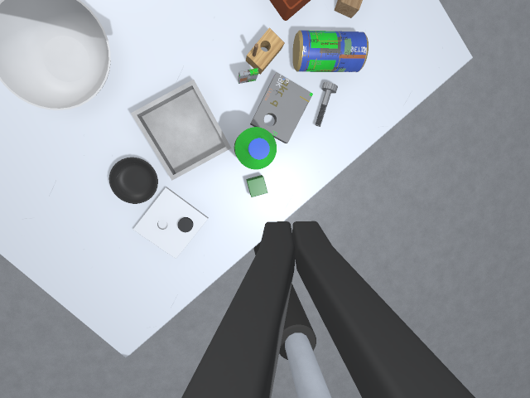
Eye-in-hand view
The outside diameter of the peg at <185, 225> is 2.9 centimeters.
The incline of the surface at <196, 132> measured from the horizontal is 0 degrees.
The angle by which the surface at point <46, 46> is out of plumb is 88 degrees.
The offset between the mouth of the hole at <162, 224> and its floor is 0.7 centimeters.
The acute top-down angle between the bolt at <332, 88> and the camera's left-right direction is 73 degrees.
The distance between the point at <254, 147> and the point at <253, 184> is 15.0 centimeters.
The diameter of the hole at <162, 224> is 2.0 centimeters.
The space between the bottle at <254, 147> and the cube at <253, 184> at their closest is 2.4 centimeters.
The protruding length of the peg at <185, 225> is 0.7 centimeters.
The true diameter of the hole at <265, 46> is 1.8 centimeters.
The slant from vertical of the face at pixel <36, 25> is 52 degrees.
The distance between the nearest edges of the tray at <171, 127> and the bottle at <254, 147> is 0.5 centimeters.
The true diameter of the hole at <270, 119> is 2.4 centimeters.
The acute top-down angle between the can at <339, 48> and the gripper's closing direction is 0 degrees.
